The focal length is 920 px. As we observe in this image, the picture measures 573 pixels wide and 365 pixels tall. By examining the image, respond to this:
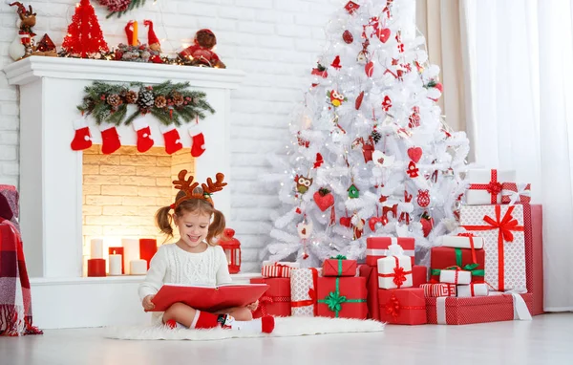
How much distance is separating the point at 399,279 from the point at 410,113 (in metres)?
1.11

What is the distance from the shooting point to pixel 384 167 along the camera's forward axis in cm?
527

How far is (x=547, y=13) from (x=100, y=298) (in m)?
3.01

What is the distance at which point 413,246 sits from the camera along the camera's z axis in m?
5.04

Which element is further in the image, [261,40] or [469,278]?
[261,40]

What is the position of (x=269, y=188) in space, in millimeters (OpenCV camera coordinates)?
(-111, 41, 6152)

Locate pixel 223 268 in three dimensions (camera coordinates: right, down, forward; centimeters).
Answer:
(-29, 40, 425)

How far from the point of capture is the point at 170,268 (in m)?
4.12

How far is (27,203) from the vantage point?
5469 mm

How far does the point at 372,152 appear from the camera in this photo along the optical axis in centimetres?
534

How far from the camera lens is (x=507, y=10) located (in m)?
5.61

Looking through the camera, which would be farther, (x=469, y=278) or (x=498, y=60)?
(x=498, y=60)

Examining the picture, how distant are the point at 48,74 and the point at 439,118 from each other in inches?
92.5

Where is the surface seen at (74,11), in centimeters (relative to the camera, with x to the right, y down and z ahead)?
(-128, -103, 559)

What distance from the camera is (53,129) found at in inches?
209

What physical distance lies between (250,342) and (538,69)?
2740mm

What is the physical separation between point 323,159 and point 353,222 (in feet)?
1.65

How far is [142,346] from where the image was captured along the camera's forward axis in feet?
11.7

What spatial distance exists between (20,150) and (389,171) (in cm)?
220

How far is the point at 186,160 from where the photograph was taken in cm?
586
